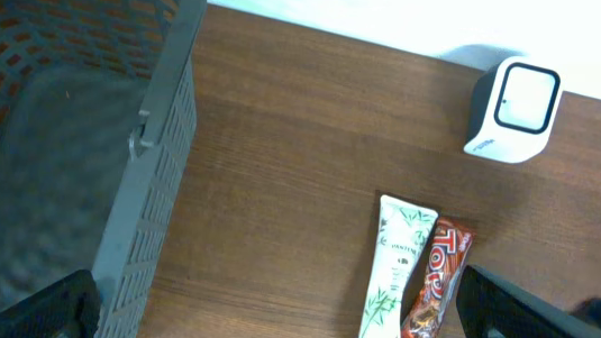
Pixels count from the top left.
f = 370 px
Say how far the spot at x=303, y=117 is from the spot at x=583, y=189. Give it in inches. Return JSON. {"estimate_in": 17}
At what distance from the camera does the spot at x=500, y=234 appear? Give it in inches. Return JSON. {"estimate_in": 21}
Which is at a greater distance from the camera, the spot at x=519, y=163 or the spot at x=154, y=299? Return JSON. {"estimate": "spot at x=519, y=163"}
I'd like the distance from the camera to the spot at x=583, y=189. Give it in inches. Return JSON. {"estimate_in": 22}
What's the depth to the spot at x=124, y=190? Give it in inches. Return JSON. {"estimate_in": 9}
